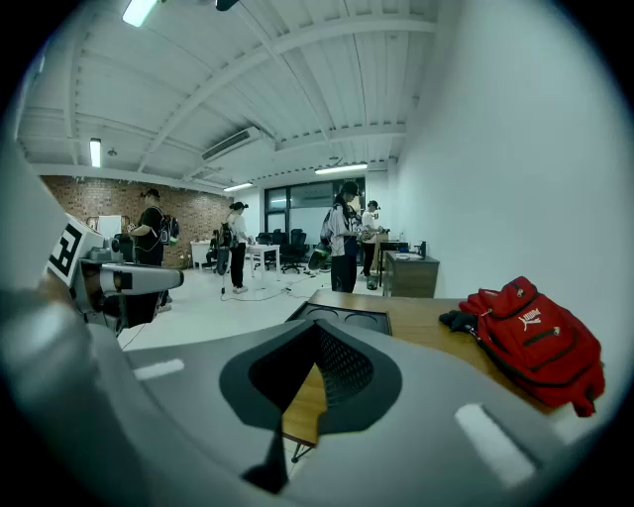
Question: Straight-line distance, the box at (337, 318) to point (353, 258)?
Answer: 1.34 meters

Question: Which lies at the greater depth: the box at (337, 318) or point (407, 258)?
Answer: point (407, 258)

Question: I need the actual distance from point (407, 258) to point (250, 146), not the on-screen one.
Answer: 2.88 meters

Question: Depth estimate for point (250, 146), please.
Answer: 2.13 meters

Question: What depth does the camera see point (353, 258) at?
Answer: 1.66 meters

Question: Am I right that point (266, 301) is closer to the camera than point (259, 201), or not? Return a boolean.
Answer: true

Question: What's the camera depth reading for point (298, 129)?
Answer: 2.19 meters

